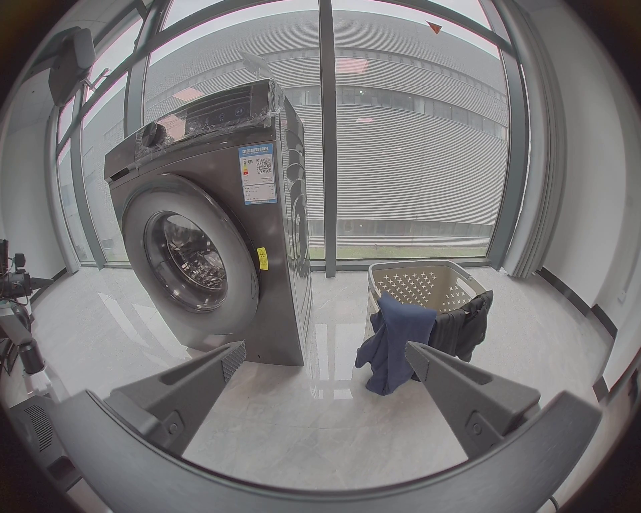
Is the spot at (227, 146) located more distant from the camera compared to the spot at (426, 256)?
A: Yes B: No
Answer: B
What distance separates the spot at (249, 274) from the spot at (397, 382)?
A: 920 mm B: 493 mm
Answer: B
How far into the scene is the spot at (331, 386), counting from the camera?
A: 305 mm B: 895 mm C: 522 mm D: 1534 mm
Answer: C
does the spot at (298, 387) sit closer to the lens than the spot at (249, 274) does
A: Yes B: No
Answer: B
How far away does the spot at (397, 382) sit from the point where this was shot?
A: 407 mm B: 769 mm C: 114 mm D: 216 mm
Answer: A
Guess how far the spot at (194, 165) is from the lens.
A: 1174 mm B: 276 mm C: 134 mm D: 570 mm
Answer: B
